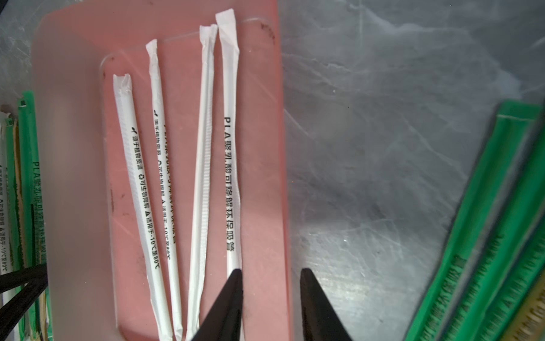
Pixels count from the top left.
What's the distance to the surface at (x=261, y=268) from the camera position in m? Digits only.

0.15

For this image, is the camera closer to the surface at (x=109, y=40) or not, when compared with the surface at (x=303, y=164)?

No.

Which sits closer to the camera, the surface at (x=433, y=82) or the surface at (x=206, y=201), in this frame?

surface at (x=433, y=82)

I'd like the distance from the camera to the surface at (x=254, y=116). Report lengths in m. Digits only.

0.15

need distance the surface at (x=433, y=82) to the surface at (x=303, y=164)
Report lengths in m. Digits only.

0.09

